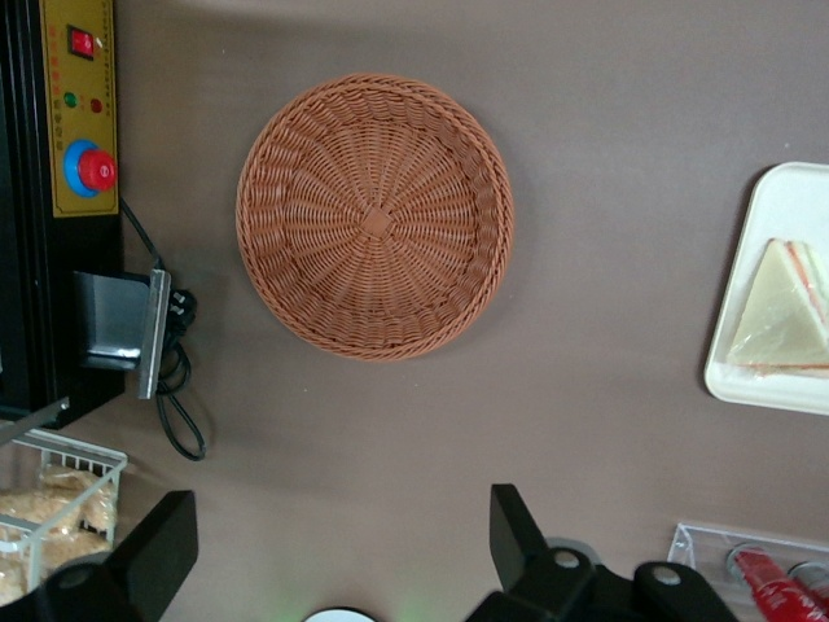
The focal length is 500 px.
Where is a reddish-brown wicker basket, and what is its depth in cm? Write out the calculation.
Position in the image: (376, 197)
Opposite edges: (374, 74), (374, 359)
Apparent span = 359 − 74 = 285 px
Real span ≈ 29.0 cm
Distance = focal length × real span ÷ apparent span = 500 × 29.0 ÷ 285 = 50.9 cm
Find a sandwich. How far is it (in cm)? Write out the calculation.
Position in the image: (784, 323)
Opposite edges: (777, 366), (782, 240)
Apparent span = √((782 − 777)² + (366 − 240)²) = 126 px
Real span ≈ 14.3 cm
Distance = focal length × real span ÷ apparent span = 500 × 14.3 ÷ 126 = 56.7 cm
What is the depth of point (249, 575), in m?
0.716
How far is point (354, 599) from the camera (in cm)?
70.7
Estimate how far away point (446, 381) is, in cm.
61.4
